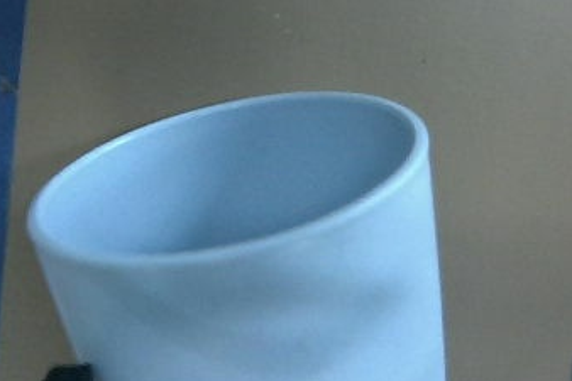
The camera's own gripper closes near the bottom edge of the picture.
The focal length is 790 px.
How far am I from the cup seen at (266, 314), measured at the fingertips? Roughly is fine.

4cm.

